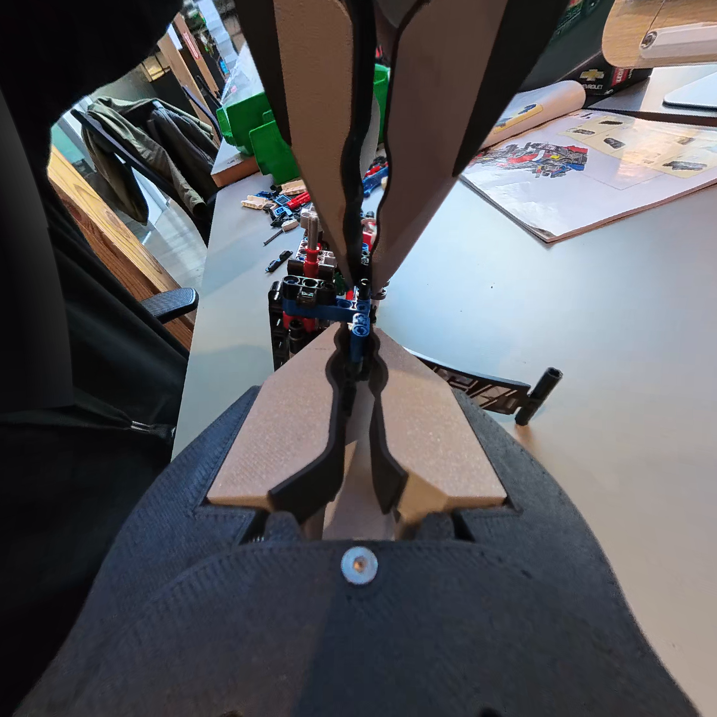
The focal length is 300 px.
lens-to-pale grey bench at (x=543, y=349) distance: 0.197m
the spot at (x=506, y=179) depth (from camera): 0.353m
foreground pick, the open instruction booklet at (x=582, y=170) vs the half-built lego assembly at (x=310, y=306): the half-built lego assembly
